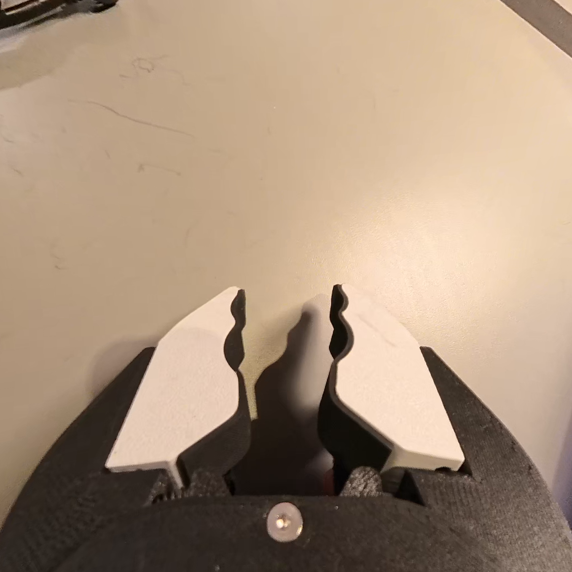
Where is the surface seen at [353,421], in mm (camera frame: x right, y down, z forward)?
(16, 31, 67)

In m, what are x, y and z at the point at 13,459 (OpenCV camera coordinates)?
(-0.105, 0.068, 0.115)

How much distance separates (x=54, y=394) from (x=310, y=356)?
110mm

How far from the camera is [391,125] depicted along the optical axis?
202mm

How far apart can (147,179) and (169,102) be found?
0.048 metres

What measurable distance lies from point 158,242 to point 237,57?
0.126m

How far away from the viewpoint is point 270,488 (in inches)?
4.98

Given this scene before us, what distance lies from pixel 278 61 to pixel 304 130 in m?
0.050

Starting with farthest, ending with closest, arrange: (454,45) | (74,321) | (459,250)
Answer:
(454,45), (459,250), (74,321)

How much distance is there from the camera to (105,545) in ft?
0.146

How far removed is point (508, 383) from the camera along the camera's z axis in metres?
0.162

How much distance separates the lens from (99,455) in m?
0.062

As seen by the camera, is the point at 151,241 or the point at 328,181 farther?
the point at 328,181

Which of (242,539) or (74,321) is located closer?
(242,539)

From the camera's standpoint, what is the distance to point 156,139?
6.64 inches

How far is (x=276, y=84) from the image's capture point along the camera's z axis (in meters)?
0.194

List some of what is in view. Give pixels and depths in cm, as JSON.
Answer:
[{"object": "beige table", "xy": [281, 143], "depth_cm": 18.3}]

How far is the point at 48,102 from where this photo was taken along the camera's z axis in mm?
163
